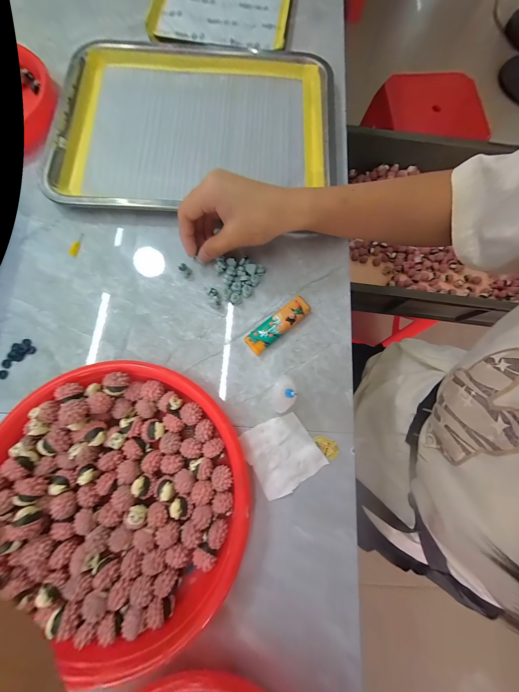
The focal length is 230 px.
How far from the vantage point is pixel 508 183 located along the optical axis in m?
0.194

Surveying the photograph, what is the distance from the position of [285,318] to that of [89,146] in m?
0.333

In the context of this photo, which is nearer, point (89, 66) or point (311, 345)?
point (311, 345)

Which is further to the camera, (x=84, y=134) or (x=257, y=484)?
(x=84, y=134)

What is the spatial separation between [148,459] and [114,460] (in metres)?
0.031

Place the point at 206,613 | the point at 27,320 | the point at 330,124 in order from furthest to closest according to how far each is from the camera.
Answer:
1. the point at 330,124
2. the point at 27,320
3. the point at 206,613

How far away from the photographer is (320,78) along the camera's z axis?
0.312 meters

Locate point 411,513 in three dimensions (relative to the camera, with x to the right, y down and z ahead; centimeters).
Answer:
(20.2, 22.3, 30.5)

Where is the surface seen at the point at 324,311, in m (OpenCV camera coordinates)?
(0.074, -0.039, 0.260)

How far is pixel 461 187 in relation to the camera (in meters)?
0.226

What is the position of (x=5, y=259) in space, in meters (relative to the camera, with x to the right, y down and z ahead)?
(-0.295, -0.100, 0.268)

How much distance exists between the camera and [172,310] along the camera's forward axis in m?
0.257

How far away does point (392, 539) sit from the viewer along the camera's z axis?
12.93 inches

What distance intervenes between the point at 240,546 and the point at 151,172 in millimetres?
421

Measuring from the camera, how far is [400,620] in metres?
0.243

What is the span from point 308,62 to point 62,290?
439 millimetres

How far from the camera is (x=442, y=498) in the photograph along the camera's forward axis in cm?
21.0

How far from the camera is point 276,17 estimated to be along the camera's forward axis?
1.148 feet

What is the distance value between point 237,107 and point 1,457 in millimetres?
472

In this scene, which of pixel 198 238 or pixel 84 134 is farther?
pixel 84 134

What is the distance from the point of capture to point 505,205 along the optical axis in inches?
7.90

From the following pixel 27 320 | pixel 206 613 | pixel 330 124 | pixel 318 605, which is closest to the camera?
pixel 206 613

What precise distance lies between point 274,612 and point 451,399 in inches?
10.05
